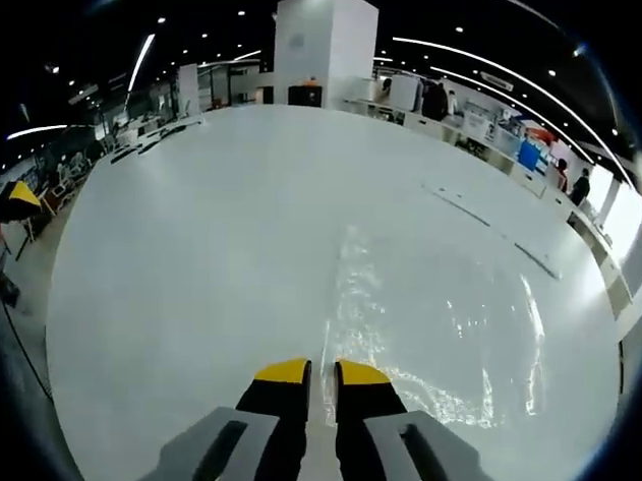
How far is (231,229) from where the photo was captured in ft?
0.71

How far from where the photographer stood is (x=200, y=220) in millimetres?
225

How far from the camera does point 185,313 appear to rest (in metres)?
0.14

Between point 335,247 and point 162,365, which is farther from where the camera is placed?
point 335,247

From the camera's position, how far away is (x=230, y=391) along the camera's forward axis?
0.10m

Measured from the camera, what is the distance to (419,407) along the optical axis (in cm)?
9.6

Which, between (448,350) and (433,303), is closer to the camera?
(448,350)

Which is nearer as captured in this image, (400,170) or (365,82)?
(400,170)

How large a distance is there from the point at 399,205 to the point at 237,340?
0.25 meters

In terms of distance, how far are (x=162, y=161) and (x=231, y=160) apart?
236mm

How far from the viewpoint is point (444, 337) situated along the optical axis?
0.446 ft

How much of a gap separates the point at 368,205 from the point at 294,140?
12.44 inches

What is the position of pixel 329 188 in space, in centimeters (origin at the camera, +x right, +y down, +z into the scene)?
(1.1, -7.2, 29.4)

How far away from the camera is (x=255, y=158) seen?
1.241ft

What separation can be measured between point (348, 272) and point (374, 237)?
0.06 meters

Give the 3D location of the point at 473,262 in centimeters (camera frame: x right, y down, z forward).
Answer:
(17.6, 2.2, 20.3)

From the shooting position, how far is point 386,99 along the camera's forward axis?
1920mm
